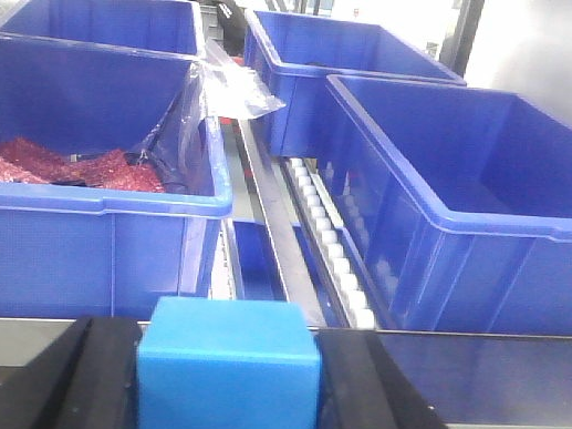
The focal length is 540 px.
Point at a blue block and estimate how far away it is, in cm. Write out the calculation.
Location: (230, 368)
Opposite edges: (139, 404), (315, 411)
Size in pixels = √((315 - 139)² + (411 - 404)²) = 176 px
True size ≈ 3.3 cm
Distance from the camera = focal length · true size / size in pixels = 540 · 3.3 / 176 = 10.1 cm
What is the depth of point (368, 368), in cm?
10.1
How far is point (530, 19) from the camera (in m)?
1.077
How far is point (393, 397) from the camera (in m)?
0.093
